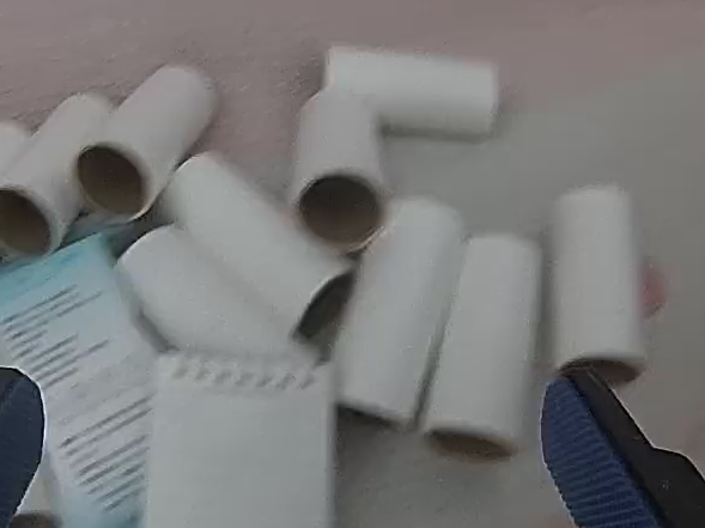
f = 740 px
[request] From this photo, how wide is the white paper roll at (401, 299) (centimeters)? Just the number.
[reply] 4.3
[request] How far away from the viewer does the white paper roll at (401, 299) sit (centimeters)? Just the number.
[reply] 32.5
